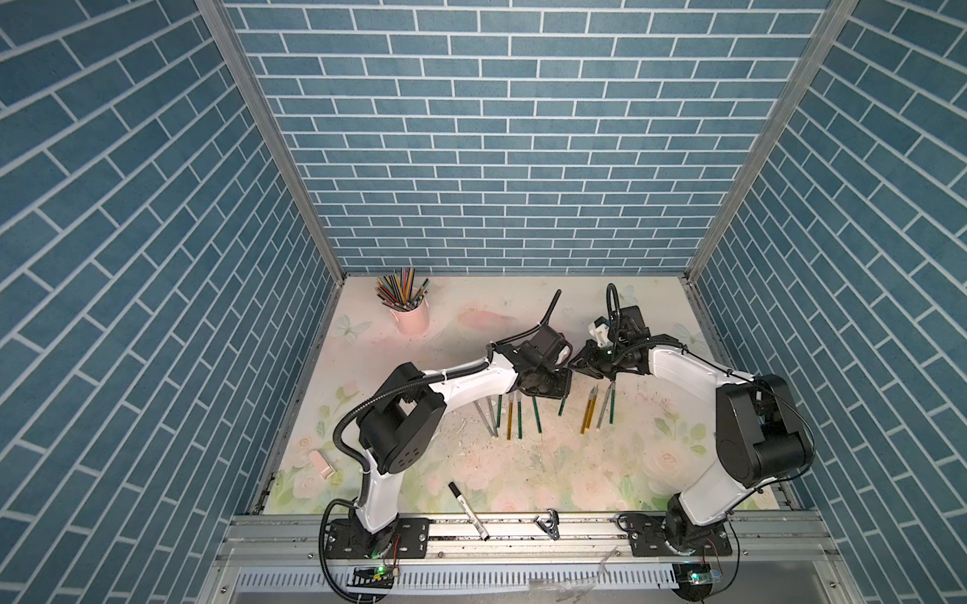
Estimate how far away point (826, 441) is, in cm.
76.1
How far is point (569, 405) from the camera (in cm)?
94.5
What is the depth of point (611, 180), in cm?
101.0
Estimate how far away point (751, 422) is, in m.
0.478
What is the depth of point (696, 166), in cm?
98.0
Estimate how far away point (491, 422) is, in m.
0.912
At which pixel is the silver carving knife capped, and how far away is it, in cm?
(604, 409), 93.3 cm
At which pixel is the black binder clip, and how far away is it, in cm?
(550, 527), 76.0 cm
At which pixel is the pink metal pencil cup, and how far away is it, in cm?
(416, 322), 103.4 cm
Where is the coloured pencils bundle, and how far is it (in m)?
(395, 290), 1.003 m
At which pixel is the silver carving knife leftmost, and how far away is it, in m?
(488, 415), 0.924 m
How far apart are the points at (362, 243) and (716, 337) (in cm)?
114.1
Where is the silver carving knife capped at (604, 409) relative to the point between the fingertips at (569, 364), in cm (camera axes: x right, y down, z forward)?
8.9, 11.6, 0.1
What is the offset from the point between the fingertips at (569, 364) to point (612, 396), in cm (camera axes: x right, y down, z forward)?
11.7, 8.9, 2.7
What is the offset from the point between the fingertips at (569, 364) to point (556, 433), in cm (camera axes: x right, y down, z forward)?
-3.7, 16.4, -3.0
